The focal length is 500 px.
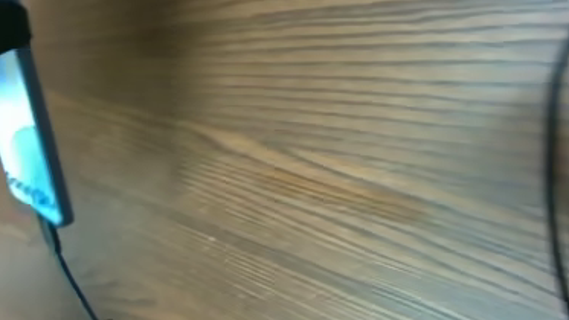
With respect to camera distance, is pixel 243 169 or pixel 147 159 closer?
pixel 243 169

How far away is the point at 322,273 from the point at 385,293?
0.043 metres

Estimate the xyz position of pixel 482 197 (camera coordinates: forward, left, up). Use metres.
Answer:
(0.258, -0.102, -0.020)

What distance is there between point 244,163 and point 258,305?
105 mm

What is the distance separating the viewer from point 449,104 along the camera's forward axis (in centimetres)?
25.9

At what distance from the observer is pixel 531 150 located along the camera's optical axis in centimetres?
24.2

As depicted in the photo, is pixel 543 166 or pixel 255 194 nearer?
pixel 543 166

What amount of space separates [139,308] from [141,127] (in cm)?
16.5

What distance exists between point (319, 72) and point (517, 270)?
0.501ft

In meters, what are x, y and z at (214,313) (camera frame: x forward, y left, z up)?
(0.382, 0.055, -0.120)

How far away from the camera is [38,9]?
430mm

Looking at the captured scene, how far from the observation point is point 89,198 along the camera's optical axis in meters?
0.442

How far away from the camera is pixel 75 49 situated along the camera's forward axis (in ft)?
1.355

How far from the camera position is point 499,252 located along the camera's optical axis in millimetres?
258

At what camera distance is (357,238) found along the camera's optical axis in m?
0.301

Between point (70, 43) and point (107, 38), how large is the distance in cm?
4.8

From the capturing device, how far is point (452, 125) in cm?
26.0

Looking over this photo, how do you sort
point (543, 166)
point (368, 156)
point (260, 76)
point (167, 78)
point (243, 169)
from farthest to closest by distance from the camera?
1. point (167, 78)
2. point (243, 169)
3. point (260, 76)
4. point (368, 156)
5. point (543, 166)

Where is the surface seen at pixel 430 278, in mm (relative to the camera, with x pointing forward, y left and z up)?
(280, -83, -67)

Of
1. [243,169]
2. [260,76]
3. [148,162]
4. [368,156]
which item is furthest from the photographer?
[148,162]

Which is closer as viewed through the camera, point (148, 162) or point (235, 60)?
point (235, 60)

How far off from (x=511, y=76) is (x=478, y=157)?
4.2cm

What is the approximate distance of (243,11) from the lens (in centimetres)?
31.7
